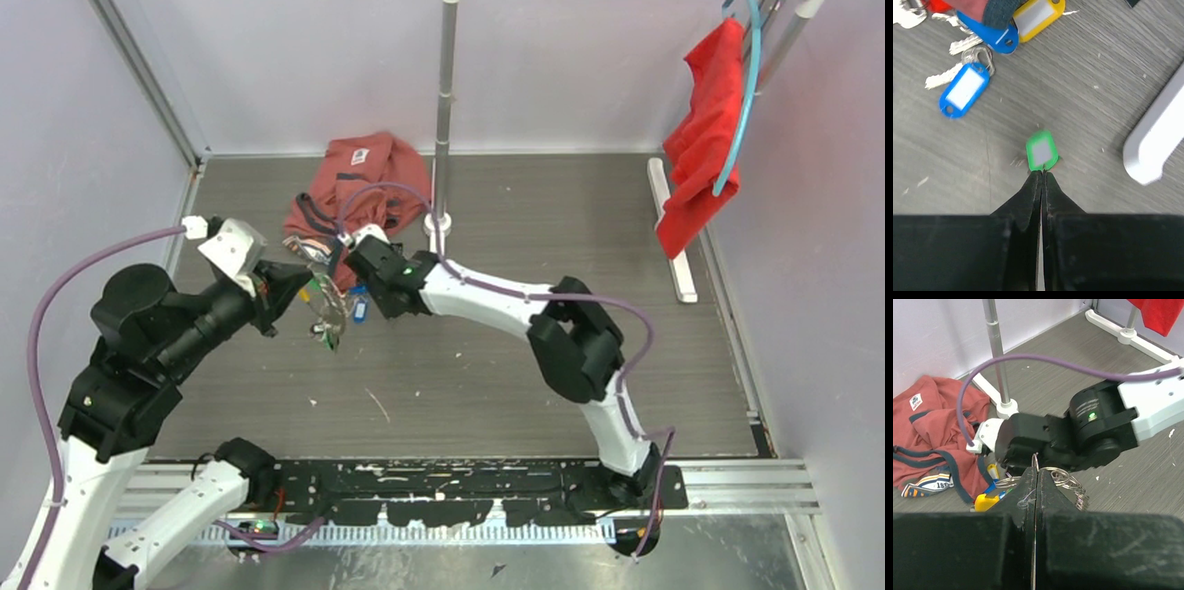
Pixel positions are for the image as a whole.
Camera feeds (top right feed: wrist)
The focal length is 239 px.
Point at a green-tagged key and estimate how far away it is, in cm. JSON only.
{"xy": [1041, 151], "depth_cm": 17.1}
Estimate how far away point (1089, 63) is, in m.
0.19
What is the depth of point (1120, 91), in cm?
19.8
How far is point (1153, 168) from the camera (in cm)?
19.0
